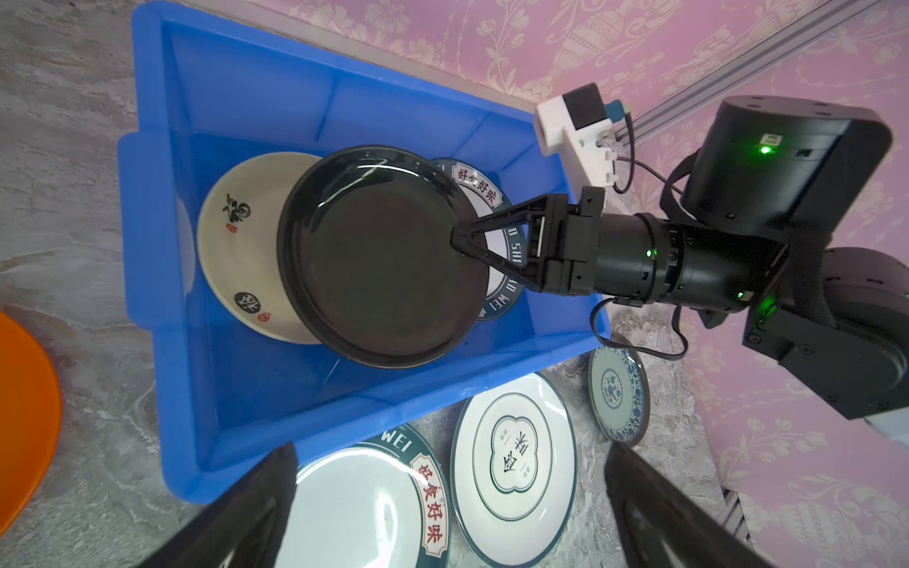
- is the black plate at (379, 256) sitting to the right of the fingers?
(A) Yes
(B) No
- B
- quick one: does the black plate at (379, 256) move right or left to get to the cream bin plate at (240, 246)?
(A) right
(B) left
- B
